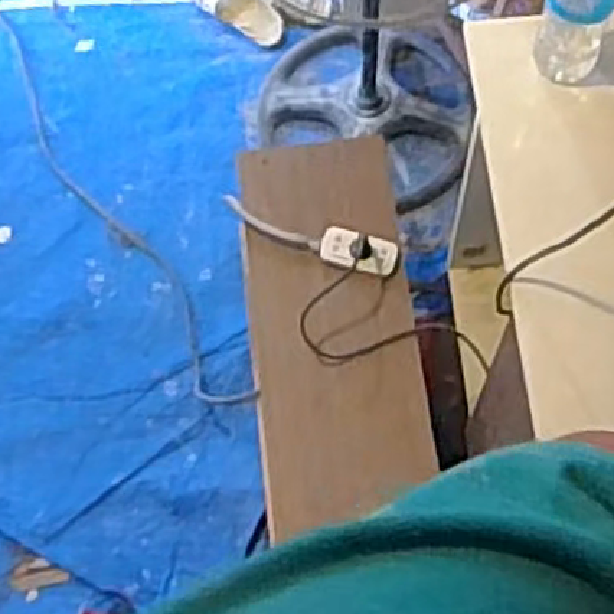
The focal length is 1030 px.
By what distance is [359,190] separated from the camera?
1.708m

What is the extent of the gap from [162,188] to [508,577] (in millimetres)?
2039

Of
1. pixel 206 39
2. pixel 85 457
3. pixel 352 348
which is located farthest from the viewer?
pixel 206 39

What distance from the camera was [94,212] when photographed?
2223 mm

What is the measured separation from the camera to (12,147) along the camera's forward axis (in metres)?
2.283

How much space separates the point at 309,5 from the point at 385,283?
943mm

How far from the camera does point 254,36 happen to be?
7.627 feet

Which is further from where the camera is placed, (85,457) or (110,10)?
(110,10)

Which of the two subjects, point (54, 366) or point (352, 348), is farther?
point (54, 366)

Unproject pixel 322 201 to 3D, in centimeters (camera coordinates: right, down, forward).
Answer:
(2.5, -17.6, 170.2)

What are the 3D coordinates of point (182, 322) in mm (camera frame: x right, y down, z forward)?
(-252, 29, 2112)

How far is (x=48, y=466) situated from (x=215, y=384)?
35.8 centimetres

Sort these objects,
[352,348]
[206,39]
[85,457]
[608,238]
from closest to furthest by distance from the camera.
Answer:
[608,238]
[352,348]
[85,457]
[206,39]

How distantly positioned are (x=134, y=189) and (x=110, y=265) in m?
0.183

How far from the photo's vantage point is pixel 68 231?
2.216m

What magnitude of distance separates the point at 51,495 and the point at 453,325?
2.733 ft

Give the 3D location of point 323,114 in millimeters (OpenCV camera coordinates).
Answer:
(35, -411, 2181)

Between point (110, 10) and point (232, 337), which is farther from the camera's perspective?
point (110, 10)

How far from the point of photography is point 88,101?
2.340m

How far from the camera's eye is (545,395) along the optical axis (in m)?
1.113

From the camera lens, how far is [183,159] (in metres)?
2.261

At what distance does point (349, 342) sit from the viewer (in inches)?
63.92

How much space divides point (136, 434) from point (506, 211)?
1.068m
